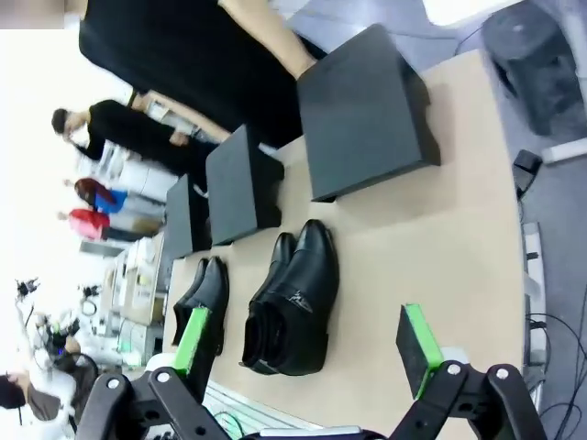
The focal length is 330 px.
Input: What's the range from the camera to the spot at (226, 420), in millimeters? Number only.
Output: 937
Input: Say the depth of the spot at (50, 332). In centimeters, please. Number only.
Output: 89.1
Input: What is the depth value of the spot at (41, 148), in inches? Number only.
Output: 145.8
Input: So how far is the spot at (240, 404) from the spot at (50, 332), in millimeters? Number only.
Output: 700
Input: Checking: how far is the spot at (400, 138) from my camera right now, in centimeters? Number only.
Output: 43.3
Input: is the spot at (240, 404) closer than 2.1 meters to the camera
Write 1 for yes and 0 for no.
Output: 1
